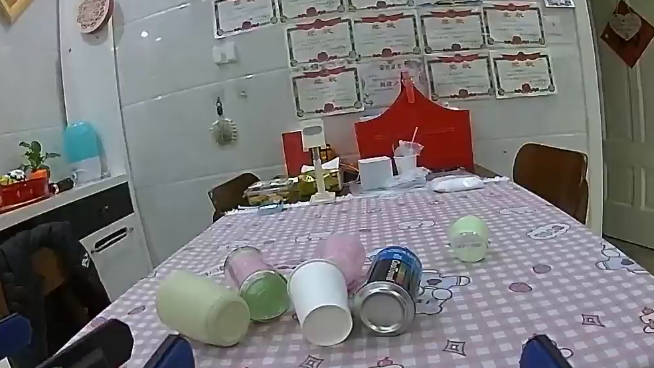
Which way would you flick the white paper cup @ (319, 283), left or right from the camera's view, to shrink its gap to the pale green cup @ (470, 232)? right
Was the camera aimed too far right to have the pale green cup @ (470, 232) centred? no
